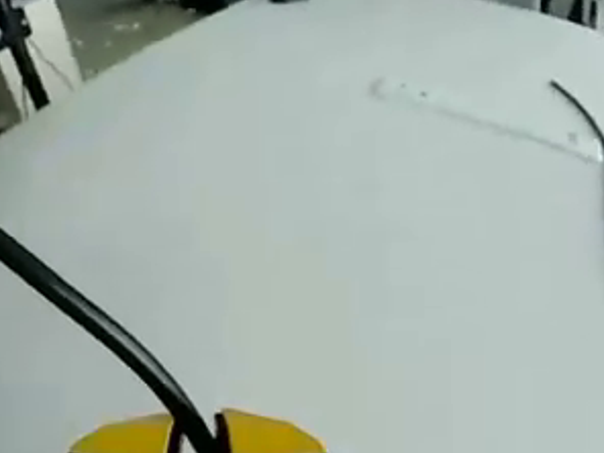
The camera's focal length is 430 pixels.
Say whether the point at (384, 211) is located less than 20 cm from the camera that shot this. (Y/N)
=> N
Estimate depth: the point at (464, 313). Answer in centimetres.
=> approx. 28.8 cm
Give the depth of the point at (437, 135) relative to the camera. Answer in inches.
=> approx. 17.7 in
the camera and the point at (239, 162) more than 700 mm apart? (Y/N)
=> N
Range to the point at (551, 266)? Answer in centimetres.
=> approx. 31.1 cm
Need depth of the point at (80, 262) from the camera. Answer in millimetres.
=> approx. 331 mm
